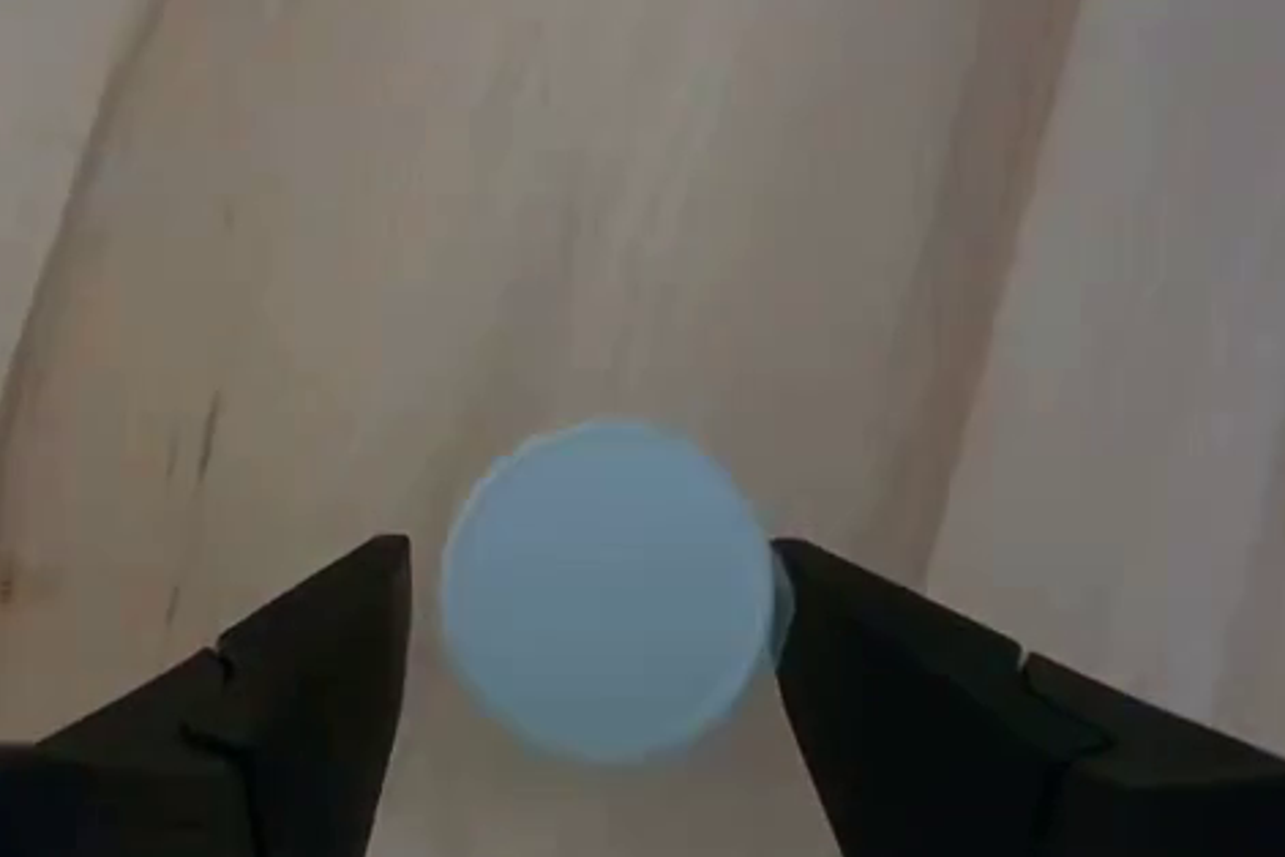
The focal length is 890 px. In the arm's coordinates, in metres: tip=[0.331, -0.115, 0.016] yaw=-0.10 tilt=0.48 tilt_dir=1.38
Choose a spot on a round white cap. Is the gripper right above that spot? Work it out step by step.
Round white cap: at (612, 588)
Spot straight below the gripper: (601, 586)
Error right in the image ~ -0.004 m
Error up in the image ~ 0.001 m
Image right, in the arm's axes = (cos(yaw), sin(yaw)) = (cos(-0.10), sin(-0.10)) = (0.995, -0.100)
Image up, in the arm's axes = (-sin(yaw), cos(yaw)) = (0.100, 0.995)
Move = error right * image right + error up * image up = -0.004 * (0.995, -0.100) + 0.001 * (0.100, 0.995) = (-0.004, 0.001) m
Goal = tip + move = (0.331, -0.115) + (-0.004, 0.001) = (0.327, -0.114) m
Length of the move = sqrt((-0.004)**2 + 0.001**2) = 0.004 m
Lined up (within 0.02 m)? 0.004 < 0.02, so yes
